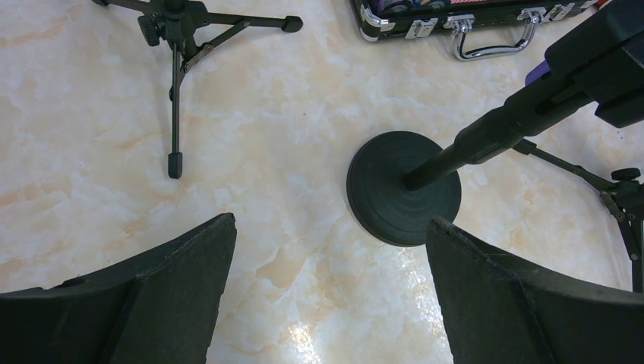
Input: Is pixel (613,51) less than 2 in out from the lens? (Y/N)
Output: N
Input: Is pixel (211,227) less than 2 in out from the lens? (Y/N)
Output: N
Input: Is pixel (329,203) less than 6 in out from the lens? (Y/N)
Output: N
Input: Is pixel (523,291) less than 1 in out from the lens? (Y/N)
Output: N
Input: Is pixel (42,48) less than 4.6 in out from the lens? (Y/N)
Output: N
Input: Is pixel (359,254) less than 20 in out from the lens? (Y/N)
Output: Y
